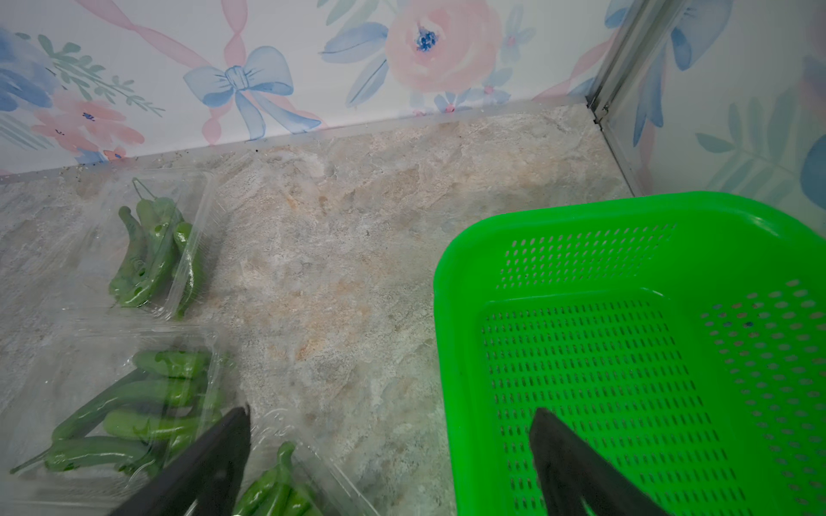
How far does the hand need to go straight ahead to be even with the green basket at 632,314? 169 millimeters forward.
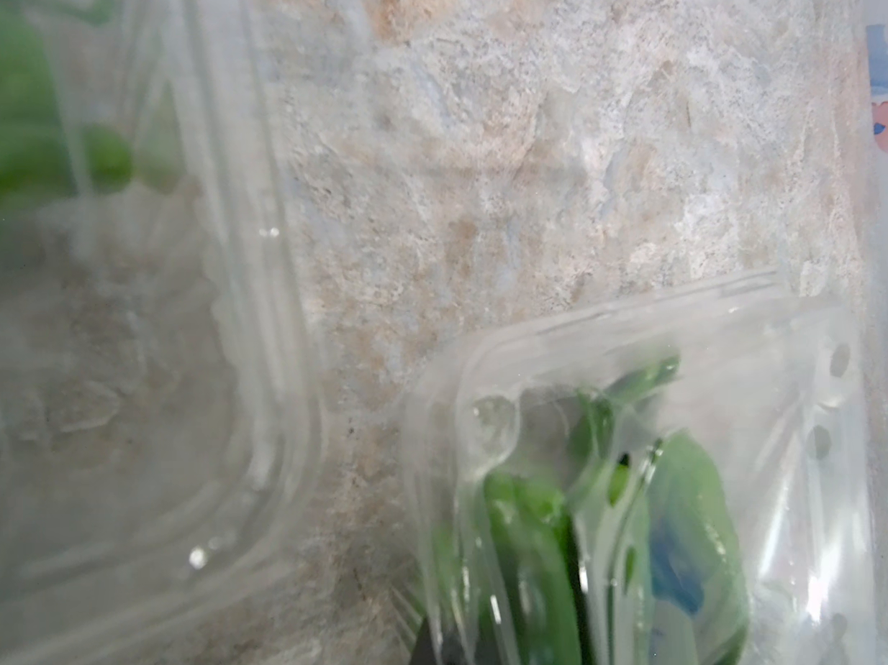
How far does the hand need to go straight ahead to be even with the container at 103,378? 19 millimeters forward.
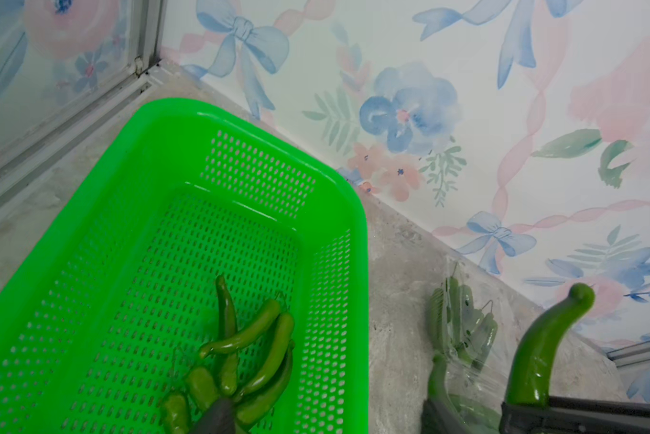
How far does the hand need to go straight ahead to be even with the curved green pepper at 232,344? 159 millimeters forward.
